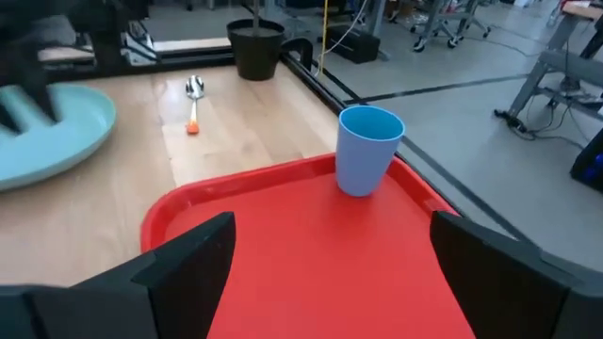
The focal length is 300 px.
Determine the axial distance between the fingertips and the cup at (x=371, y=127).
roughly 29.1 cm
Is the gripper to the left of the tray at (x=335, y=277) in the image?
yep
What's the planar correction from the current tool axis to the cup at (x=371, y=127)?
right by 7.7 cm and down by 3.0 cm
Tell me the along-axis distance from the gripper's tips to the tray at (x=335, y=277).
roughly 16.1 cm
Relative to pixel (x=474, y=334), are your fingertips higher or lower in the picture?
higher
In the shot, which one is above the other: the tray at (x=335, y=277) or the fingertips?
the fingertips
